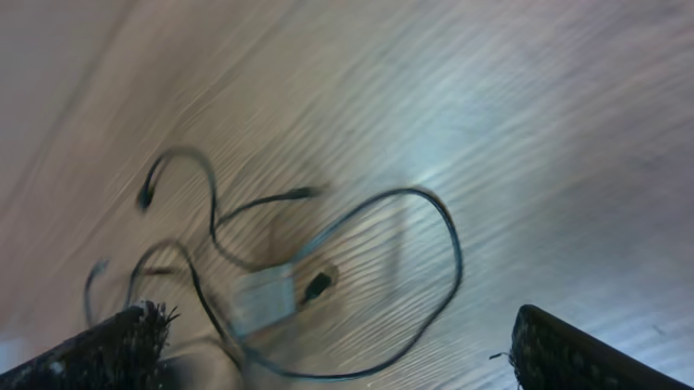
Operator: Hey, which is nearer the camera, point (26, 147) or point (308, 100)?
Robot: Point (308, 100)
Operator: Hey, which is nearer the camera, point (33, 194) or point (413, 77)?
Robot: Point (413, 77)
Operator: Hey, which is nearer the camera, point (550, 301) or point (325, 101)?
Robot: Point (550, 301)
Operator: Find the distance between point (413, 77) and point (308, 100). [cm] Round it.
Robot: 10 centimetres
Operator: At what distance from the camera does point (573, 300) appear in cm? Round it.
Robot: 27 centimetres
